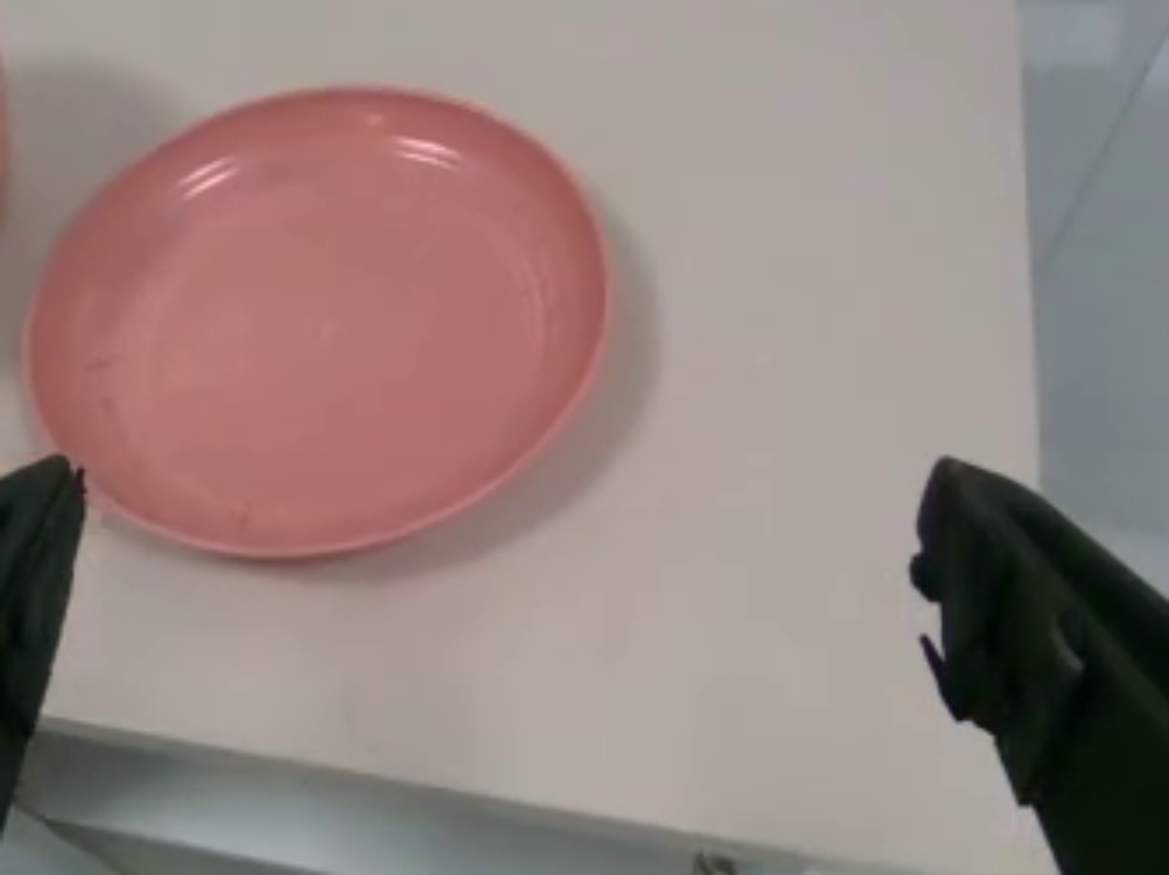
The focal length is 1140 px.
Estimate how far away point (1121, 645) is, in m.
0.094
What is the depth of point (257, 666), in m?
0.286
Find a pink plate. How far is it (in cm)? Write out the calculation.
Position in the image: (316, 330)
Opposite edges: (29, 322), (607, 322)
Apparent size = 607 - 29 = 578 px
True size ≈ 16.6 cm
Distance from the camera = focal length · true size / apparent size = 1140 · 16.6 / 578 = 32.7 cm
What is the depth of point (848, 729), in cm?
26.1
